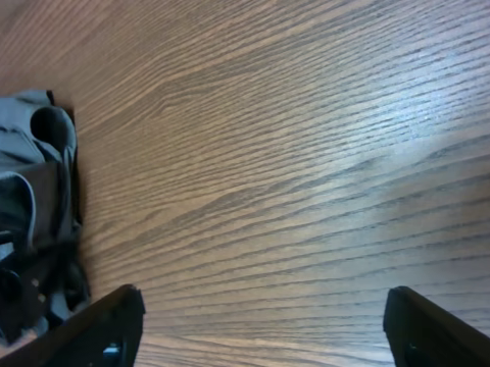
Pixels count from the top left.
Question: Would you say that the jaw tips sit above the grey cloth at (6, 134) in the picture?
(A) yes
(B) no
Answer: (B) no

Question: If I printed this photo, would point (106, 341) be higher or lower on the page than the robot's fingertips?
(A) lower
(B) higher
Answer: (A) lower

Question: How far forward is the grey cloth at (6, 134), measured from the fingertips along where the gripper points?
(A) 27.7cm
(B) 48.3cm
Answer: (A) 27.7cm

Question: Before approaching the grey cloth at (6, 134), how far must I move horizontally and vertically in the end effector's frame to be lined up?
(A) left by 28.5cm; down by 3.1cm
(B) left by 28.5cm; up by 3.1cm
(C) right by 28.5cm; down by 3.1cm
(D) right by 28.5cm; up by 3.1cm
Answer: (A) left by 28.5cm; down by 3.1cm

